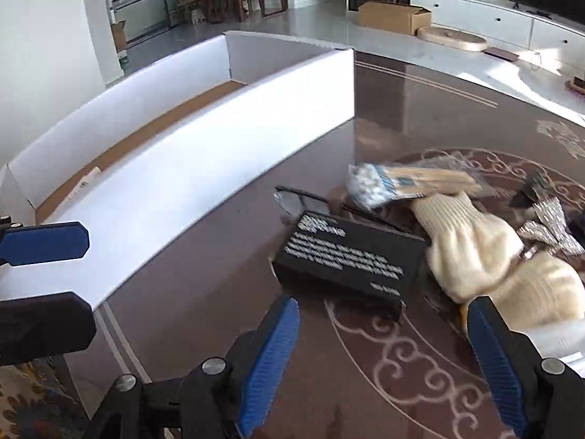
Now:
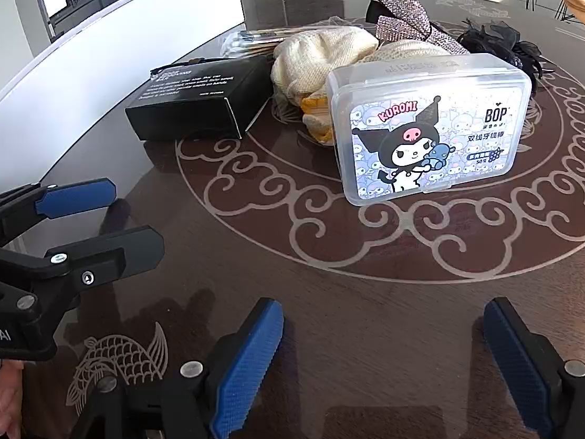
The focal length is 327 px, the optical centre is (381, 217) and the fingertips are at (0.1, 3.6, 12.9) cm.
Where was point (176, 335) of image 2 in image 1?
out of view
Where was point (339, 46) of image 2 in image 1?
[494, 251]
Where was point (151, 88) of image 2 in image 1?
[297, 238]
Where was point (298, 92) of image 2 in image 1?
[460, 296]
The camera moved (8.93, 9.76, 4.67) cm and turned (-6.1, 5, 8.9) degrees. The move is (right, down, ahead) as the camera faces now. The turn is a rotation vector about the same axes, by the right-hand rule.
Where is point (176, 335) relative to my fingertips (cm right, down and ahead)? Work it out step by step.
In image 1: out of view, so can't triangulate
Depth ≈ 11.0 cm
Right of the camera ≈ -8.6 cm
Down from the camera ≈ 4.9 cm
From the fingertips = (right, down, depth) - fingertips = (-8.6, 4.9, 11.0) - (0.1, 3.6, 12.9) = (-8.7, 1.3, -1.9) cm
Between the fingers? no
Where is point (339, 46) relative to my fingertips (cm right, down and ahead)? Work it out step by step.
In image 1: (494, 251)
Lens distortion: too large to triangulate
Depth ≈ 18.7 cm
Right of the camera ≈ -2.7 cm
Down from the camera ≈ -10.8 cm
From the fingertips = (right, down, depth) - fingertips = (-2.7, -10.8, 18.7) - (0.1, 3.6, 12.9) = (-2.8, -14.4, 5.8) cm
Between the fingers? no
